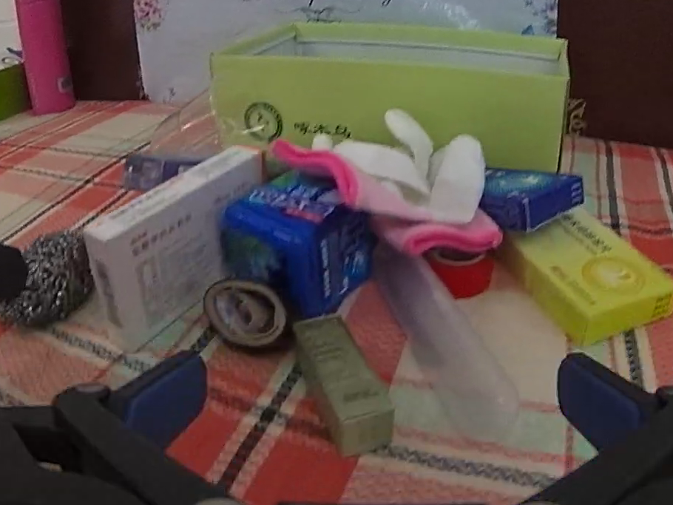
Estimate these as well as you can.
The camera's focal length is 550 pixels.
Within the frame, could more equal-width items be lined up side by side to the left of the yellow carton located at (592, 272) than to its right?
=> yes
Taking min over x of the image's centre point and the yellow carton located at (592, 272), which would be picked, the object or the centre?
=> the centre
